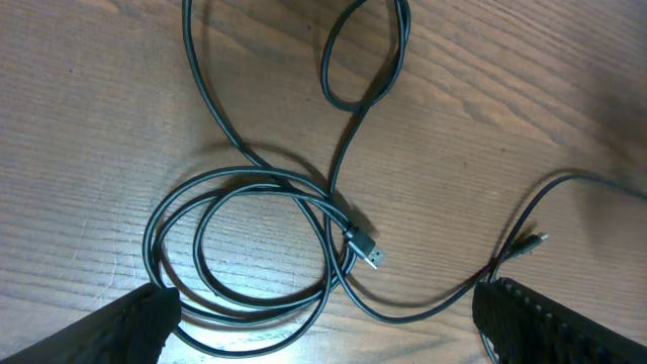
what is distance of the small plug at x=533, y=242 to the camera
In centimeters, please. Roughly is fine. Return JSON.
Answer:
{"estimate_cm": 29}
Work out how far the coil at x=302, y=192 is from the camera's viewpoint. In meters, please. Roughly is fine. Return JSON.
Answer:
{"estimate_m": 0.22}
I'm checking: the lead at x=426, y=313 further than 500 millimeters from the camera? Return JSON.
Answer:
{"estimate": false}
